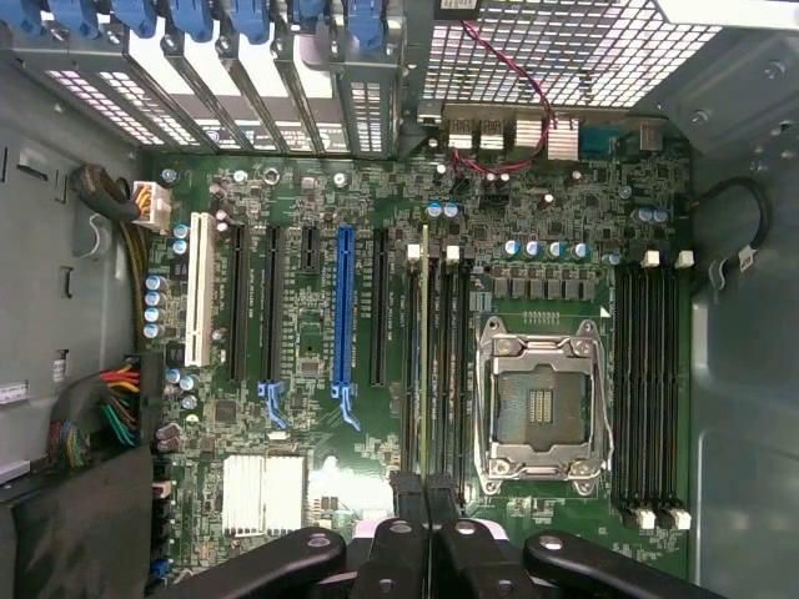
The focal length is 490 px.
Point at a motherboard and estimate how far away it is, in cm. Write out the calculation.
Pixel: (365, 321)
Edge pixels: (166, 359), (687, 359)
Span in the image = 687 - 166 = 521 px
Physical span ≈ 30.7 cm
Distance = focal length × physical span / span in the image = 490 × 30.7 / 521 = 28.9 cm
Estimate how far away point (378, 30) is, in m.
0.17
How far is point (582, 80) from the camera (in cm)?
23.2
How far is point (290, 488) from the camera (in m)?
0.28
